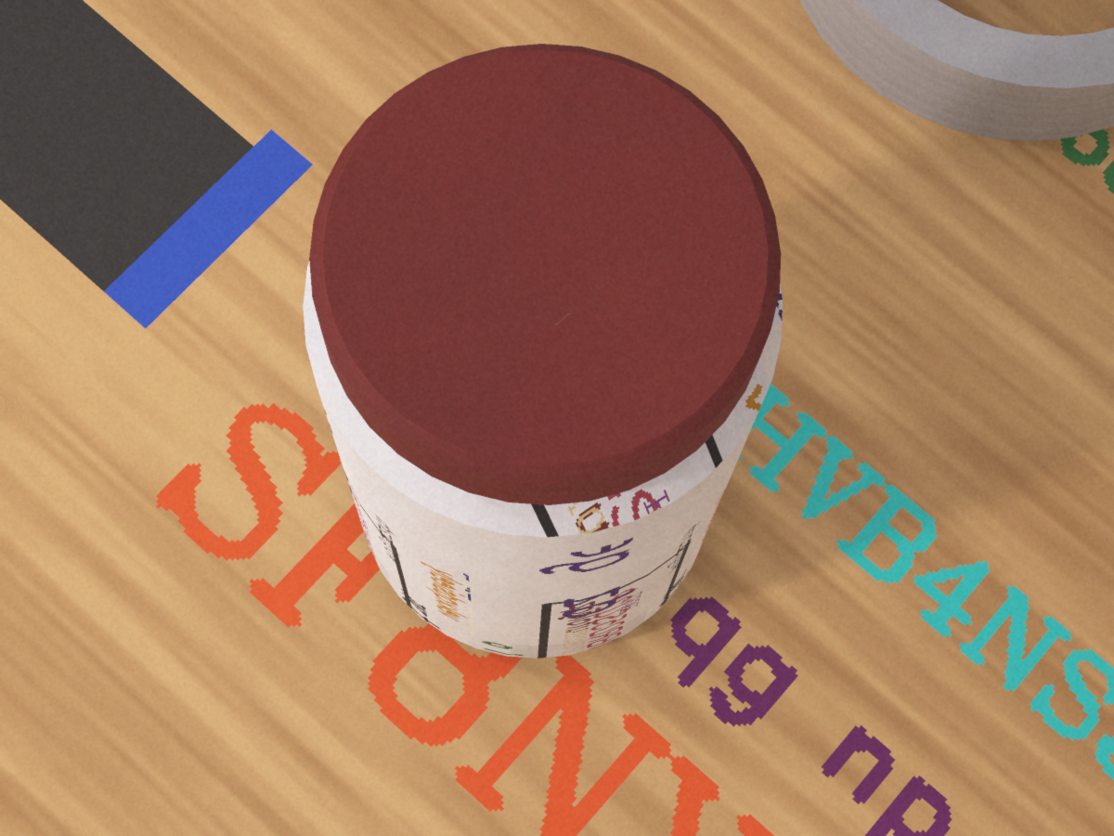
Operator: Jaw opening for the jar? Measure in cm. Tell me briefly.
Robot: That'd be about 6.6 centimeters.
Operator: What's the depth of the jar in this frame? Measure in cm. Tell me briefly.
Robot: Around 24.3 centimeters.
